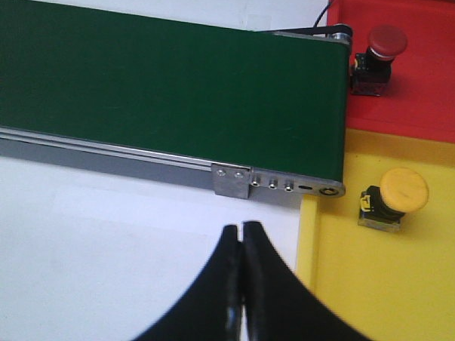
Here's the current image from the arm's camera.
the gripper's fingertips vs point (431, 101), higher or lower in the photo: lower
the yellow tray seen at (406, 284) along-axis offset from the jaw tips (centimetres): 17.4
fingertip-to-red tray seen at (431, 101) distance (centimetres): 38.4
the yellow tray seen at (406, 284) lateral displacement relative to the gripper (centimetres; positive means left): -14.5
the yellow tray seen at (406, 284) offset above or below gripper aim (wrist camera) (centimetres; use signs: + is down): 15.8
